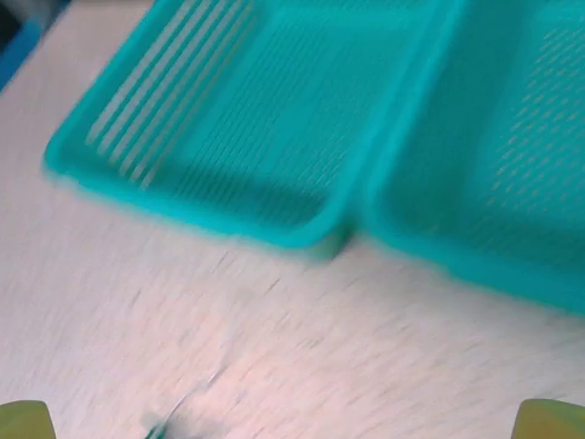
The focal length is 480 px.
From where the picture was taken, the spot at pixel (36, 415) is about 0.085 meters away.
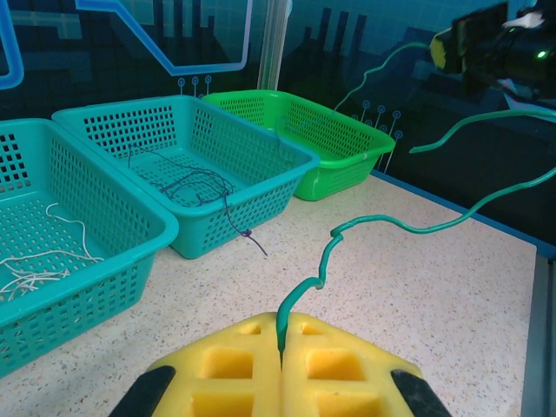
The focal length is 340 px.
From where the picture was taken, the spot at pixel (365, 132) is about 0.717 meters away.
